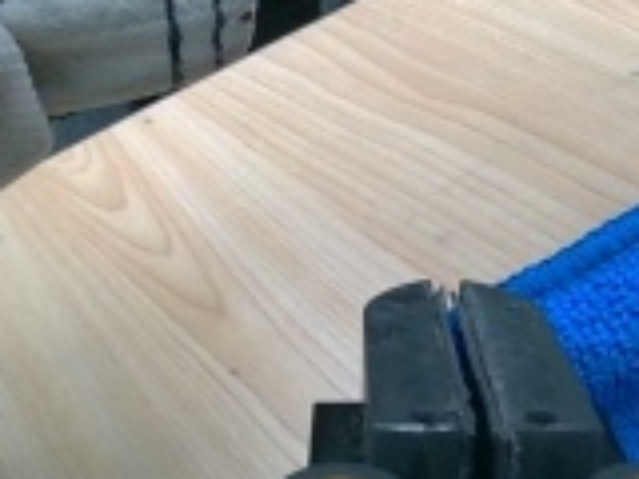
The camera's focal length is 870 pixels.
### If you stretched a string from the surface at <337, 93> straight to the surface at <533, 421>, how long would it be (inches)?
11.9

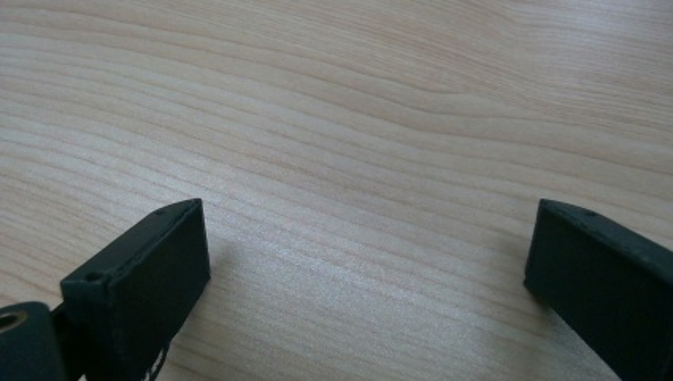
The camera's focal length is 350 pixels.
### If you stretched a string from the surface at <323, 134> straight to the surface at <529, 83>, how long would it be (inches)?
3.2

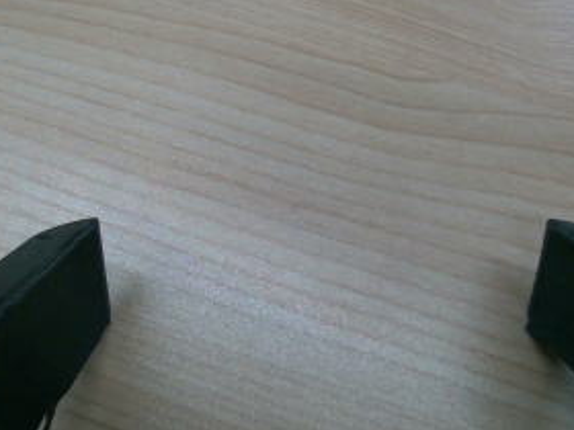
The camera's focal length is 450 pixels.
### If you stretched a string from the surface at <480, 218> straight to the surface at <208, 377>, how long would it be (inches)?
2.9

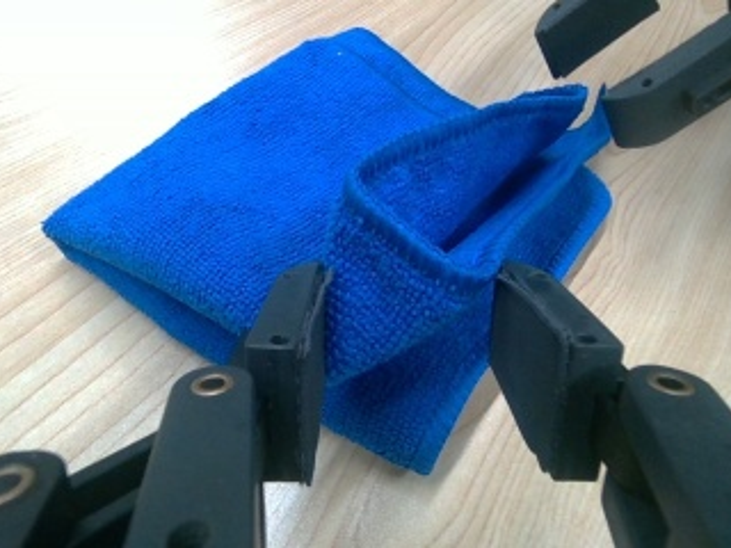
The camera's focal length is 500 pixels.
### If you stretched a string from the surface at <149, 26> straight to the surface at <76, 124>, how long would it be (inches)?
3.2

